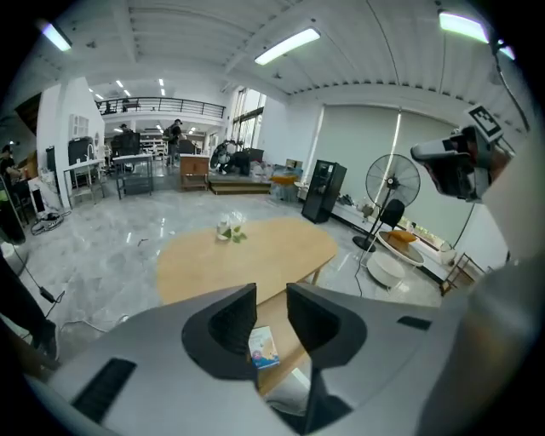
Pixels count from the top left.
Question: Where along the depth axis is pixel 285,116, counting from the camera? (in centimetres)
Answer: 323.4 centimetres

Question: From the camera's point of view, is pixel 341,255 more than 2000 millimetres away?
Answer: no

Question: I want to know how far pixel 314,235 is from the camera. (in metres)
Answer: 0.854 metres

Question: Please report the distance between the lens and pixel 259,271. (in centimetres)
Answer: 49.6 centimetres

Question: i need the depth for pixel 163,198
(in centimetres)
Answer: 198.6 centimetres

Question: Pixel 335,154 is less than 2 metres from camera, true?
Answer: no

